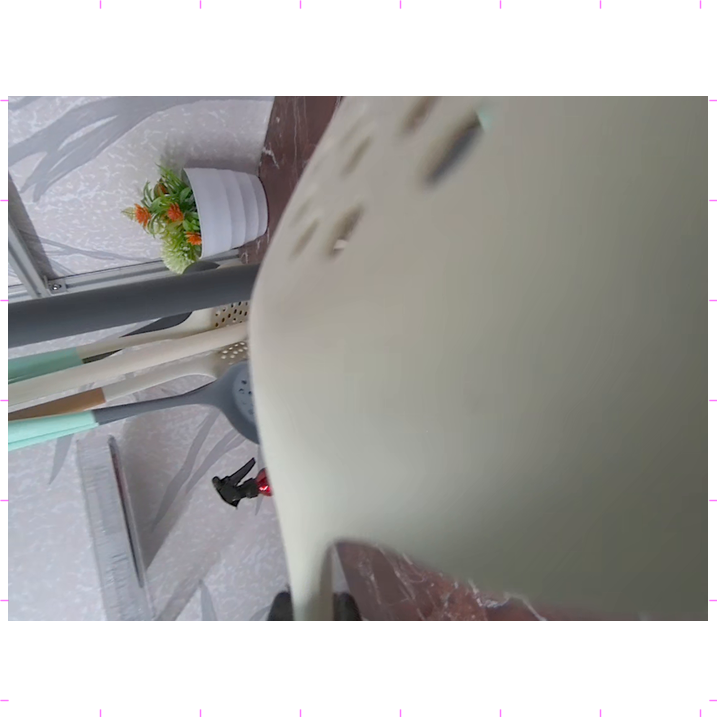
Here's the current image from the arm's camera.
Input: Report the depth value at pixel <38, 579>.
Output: 639mm
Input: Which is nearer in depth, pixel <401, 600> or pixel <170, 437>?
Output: Pixel <401, 600>
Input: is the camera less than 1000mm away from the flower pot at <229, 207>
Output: Yes
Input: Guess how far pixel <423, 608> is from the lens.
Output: 537mm
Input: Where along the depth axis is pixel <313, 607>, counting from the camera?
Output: 72mm
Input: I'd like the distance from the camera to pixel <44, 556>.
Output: 651mm
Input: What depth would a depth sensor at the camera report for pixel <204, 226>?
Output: 606mm
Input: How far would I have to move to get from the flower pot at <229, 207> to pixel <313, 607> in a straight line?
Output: 638mm
